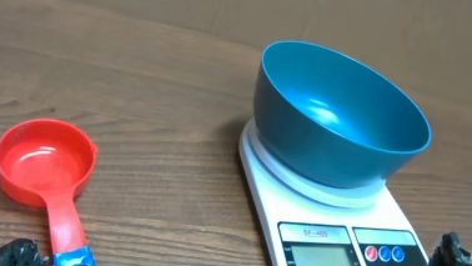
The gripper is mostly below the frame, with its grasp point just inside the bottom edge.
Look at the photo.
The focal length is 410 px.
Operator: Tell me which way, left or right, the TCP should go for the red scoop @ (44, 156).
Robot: left
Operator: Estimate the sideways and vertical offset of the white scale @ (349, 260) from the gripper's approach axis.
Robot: right 8.5 cm, then down 16.7 cm
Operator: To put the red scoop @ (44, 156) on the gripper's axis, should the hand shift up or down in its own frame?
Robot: down
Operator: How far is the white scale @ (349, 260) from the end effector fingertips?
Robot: around 25.1 cm
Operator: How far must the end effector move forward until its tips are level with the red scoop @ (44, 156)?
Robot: around 18.4 cm
